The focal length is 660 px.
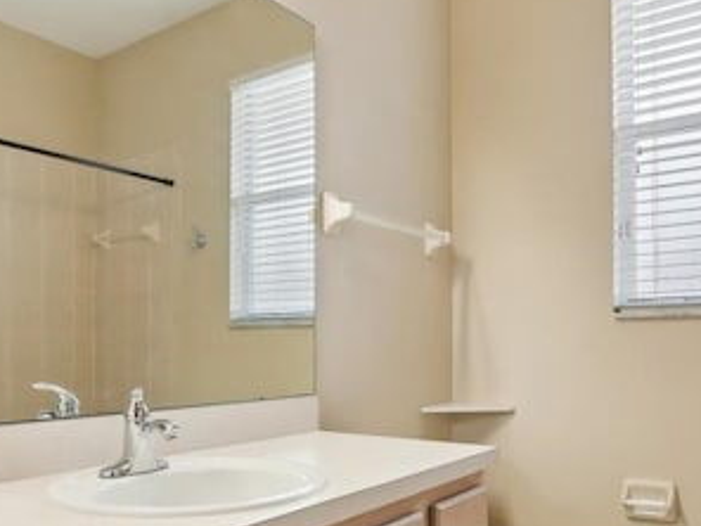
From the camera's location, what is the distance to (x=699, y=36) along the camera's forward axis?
2.25 m

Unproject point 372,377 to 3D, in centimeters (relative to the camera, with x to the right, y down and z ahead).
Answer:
(7, 39, 214)

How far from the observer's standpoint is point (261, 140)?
6.08 feet

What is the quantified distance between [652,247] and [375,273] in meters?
0.93

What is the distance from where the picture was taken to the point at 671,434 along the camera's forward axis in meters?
2.11

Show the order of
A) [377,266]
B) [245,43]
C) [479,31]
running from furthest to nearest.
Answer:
1. [479,31]
2. [377,266]
3. [245,43]

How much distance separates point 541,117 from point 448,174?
39 centimetres

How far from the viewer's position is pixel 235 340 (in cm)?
169

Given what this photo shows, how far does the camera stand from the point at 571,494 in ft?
7.37

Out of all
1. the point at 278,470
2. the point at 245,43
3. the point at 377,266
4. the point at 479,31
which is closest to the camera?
the point at 278,470

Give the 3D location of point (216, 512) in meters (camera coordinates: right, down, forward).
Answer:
(-0.19, 0.36, 0.90)

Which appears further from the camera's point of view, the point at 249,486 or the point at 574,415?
the point at 574,415

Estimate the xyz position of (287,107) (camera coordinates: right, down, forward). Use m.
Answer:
(-0.18, -0.42, 1.92)

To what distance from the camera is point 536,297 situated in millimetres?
2421

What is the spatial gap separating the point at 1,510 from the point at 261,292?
94 centimetres

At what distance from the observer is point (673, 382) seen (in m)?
2.13

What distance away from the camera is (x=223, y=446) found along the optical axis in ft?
5.16

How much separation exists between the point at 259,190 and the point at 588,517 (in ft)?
5.14

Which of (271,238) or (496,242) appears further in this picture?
(496,242)

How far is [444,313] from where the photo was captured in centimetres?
256

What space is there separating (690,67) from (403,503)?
70.5 inches

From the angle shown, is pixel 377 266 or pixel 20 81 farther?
pixel 377 266

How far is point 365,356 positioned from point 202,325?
670 millimetres
